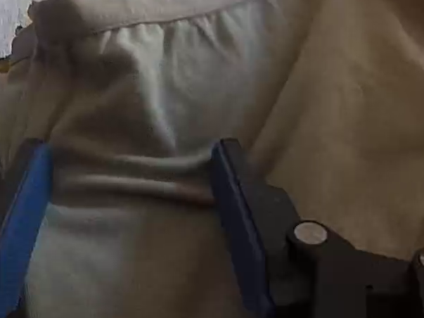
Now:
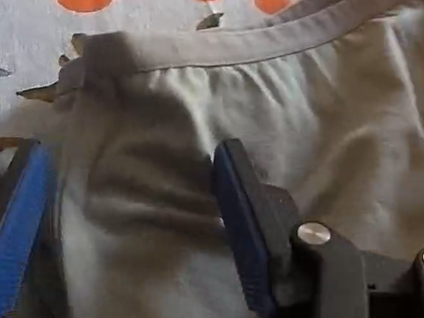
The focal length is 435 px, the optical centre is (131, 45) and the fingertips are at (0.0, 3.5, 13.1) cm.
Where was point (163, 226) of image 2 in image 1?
[120, 193]
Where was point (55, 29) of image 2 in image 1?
[11, 1]
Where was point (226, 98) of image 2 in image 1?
[180, 55]
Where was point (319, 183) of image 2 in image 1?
[275, 131]
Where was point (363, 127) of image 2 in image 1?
[321, 70]
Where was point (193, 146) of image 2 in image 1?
[146, 108]
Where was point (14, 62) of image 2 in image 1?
out of view
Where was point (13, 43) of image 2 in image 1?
out of view
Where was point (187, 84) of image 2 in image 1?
[140, 42]
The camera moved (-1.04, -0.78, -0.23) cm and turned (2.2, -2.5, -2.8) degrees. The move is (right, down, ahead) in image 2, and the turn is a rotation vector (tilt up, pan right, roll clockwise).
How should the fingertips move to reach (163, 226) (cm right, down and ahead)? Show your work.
Same point in image 1: (120, 193)
Lens distortion: too large to triangulate
Depth by eye ≈ 12.2 cm
Right of the camera ≈ 1.0 cm
Down from the camera ≈ 5.4 cm
Offset = (right, down, depth) - fingertips = (1.0, 5.4, 12.2) - (0.0, 3.5, 13.1) = (1.0, 1.9, -0.9) cm
Would closing now pinch that exact spot? maybe
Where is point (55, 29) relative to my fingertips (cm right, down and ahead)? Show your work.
Same point in image 1: (11, 1)
Lens distortion: too large to triangulate
Depth by eye ≈ 19.6 cm
Right of the camera = (x - centre x) * depth / focal length = (55 - 131) * 19.6 / 435 = -3.4 cm
Down from the camera = (y - centre y) * depth / focal length = (29 - 45) * 19.6 / 435 = -0.7 cm
Offset = (right, down, depth) - fingertips = (-3.4, -0.7, 19.6) - (0.0, 3.5, 13.1) = (-3.4, -4.2, 6.5) cm
Would closing now pinch that exact spot? no
